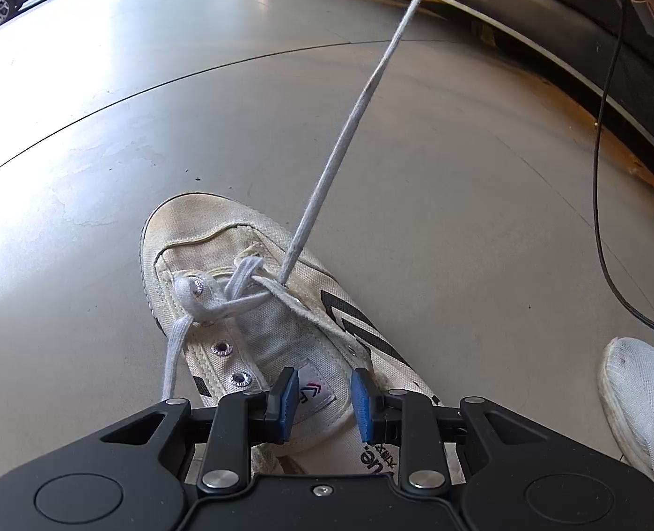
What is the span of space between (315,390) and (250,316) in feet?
0.150

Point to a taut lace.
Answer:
(351,120)

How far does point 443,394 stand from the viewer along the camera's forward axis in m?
0.210

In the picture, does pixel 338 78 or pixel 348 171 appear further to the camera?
pixel 338 78

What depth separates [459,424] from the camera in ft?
0.285

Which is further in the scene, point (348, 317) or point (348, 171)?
point (348, 171)

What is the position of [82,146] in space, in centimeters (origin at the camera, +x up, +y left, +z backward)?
(14.0, 27.3, -31.3)

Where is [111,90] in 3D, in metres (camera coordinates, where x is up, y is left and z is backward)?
(0.253, 0.299, -0.386)

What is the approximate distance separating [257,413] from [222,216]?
13.1 cm

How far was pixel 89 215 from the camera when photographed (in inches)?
10.25

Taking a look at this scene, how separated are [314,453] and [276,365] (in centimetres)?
4.4

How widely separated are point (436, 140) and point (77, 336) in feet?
1.258

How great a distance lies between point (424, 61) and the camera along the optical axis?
0.495 metres

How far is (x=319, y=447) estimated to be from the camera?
0.474 feet

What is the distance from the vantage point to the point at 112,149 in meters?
0.311

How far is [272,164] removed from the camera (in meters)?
0.308

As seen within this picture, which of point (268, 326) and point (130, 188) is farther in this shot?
point (130, 188)

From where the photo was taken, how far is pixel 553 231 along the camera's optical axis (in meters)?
0.306

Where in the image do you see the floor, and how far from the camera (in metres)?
(463,190), 0.318 metres
